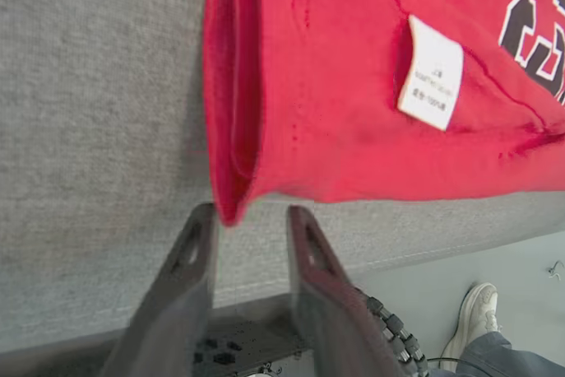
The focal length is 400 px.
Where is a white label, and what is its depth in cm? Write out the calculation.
Position in the image: (430, 85)
Edge pixels: (424, 122), (437, 32)
Span in the image = sqrt((437 - 424)**2 + (122 - 32)**2) = 91 px
True span ~ 3.1 cm
Depth = focal length * true span / span in the image = 400 * 3.1 / 91 = 13.6 cm
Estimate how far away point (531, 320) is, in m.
1.35
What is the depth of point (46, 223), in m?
0.09
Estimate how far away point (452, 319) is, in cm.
94.2
